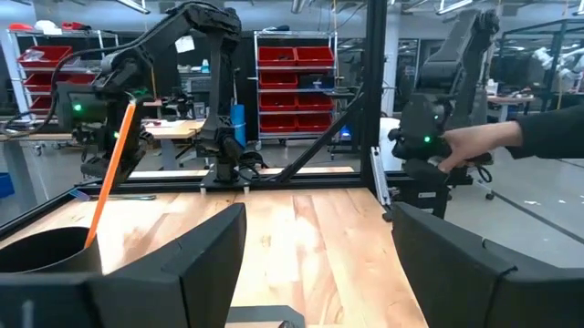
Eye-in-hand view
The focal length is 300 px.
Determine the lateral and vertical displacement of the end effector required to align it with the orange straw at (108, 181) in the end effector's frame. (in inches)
Left: 7.3 in, down: 2.0 in
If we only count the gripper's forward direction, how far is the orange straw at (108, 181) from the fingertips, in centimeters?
Approx. 15.6 cm
